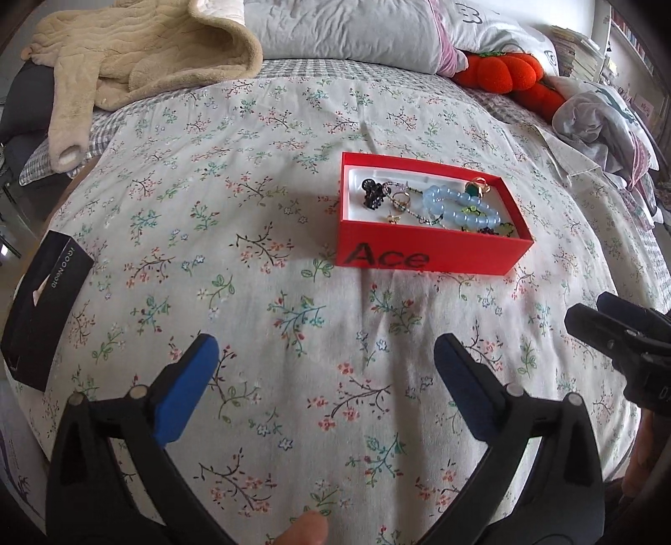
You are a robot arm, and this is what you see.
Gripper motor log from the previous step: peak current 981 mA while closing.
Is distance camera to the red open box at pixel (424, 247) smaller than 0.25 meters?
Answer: Yes.
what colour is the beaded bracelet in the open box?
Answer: The beaded bracelet is light blue.
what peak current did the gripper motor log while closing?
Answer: 981 mA
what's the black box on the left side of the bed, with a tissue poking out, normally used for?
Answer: It's normally used to hold and dispense tissues.
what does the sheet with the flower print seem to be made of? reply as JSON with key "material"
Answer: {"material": "fabric"}
